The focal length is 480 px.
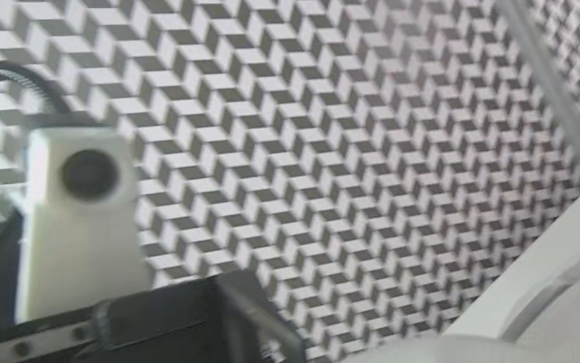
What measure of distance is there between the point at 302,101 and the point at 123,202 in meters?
0.430

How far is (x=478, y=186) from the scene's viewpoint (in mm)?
726

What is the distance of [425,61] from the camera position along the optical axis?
26.83 inches

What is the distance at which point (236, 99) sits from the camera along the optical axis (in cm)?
65.1

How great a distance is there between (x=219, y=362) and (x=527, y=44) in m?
0.633

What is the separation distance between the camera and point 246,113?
0.656 meters

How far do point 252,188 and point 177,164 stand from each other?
0.095 meters

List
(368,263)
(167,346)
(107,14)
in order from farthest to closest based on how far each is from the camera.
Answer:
(368,263) > (107,14) > (167,346)

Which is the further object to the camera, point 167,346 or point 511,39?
point 511,39

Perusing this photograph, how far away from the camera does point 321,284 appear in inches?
27.98

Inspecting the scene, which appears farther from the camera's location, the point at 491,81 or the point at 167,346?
the point at 491,81

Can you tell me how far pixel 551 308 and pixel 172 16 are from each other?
532 mm

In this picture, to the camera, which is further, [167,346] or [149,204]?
[149,204]

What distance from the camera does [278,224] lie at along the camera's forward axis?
0.686m

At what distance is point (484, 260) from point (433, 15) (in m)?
0.370

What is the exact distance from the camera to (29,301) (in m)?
0.239

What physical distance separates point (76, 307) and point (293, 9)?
485mm

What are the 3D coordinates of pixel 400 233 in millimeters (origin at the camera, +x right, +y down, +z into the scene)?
(173, 75, 719)

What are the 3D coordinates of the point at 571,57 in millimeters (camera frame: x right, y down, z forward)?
(386, -161, 605)

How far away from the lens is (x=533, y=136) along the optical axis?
28.60 inches

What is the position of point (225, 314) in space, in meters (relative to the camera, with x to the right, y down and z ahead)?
(-0.030, 0.063, 0.256)

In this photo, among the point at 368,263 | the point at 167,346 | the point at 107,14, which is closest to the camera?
the point at 167,346

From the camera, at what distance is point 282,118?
0.664 meters
